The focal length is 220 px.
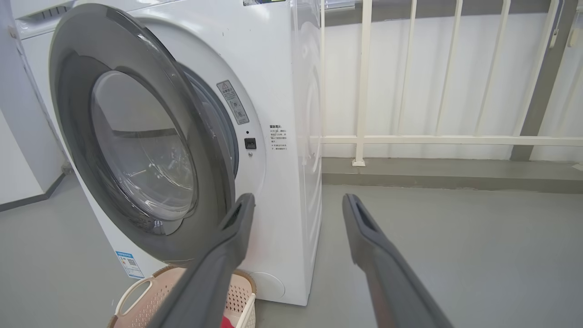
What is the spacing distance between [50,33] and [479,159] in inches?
74.56

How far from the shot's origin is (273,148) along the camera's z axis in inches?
16.87

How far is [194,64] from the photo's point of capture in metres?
0.411

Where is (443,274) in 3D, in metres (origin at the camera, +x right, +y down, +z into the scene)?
(0.492, 0.297, 0.701)

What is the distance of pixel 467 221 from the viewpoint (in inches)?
36.54

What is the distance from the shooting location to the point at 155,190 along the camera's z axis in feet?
1.849

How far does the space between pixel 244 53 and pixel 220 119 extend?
0.133 metres

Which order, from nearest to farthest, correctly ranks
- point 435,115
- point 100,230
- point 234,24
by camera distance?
point 234,24, point 100,230, point 435,115

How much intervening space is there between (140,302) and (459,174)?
145.8 centimetres

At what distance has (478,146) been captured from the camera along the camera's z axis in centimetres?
132.4

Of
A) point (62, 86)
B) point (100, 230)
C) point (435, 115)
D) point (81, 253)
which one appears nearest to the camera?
point (62, 86)

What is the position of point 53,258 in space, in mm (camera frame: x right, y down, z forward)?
(-1000, 321, 901)

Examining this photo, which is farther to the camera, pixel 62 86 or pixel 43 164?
pixel 43 164

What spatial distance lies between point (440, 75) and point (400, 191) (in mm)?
654

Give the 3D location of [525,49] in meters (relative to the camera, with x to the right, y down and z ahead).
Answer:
(1.206, -0.679, 1.065)

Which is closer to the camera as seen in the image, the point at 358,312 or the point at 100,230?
the point at 358,312

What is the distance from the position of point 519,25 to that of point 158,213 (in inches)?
69.19

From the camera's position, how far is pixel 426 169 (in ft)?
4.102

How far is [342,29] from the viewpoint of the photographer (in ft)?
3.888

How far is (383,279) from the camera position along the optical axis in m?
0.068

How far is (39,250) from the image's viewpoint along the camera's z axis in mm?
948

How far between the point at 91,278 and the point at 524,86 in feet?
7.180
